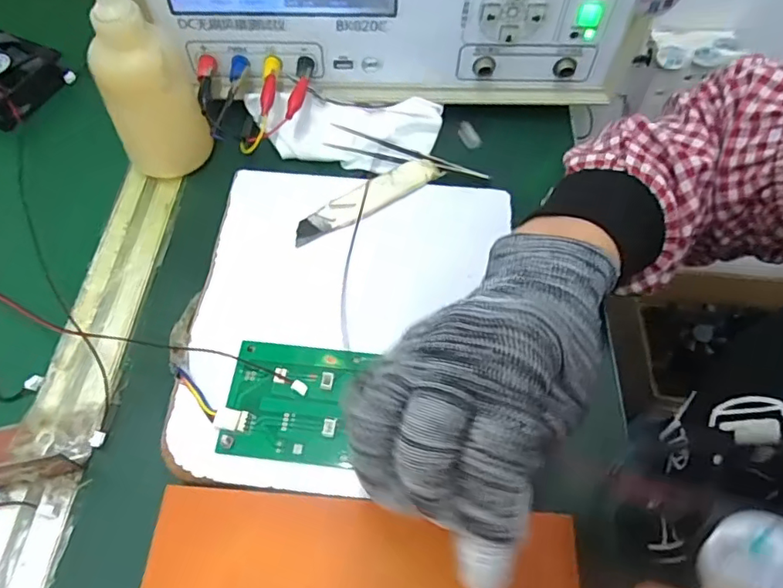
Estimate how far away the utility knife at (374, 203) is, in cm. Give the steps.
Opposite edges: (295, 239), (434, 164)
Actual size across the line of sight ≈ 10.8 cm
Size in pixels = √((434 - 295)² + (239 - 164)²) = 158 px
Focal length ≈ 530 px
Distance = focal length × actual size / size in pixels = 530 × 10.8 / 158 = 36.2 cm
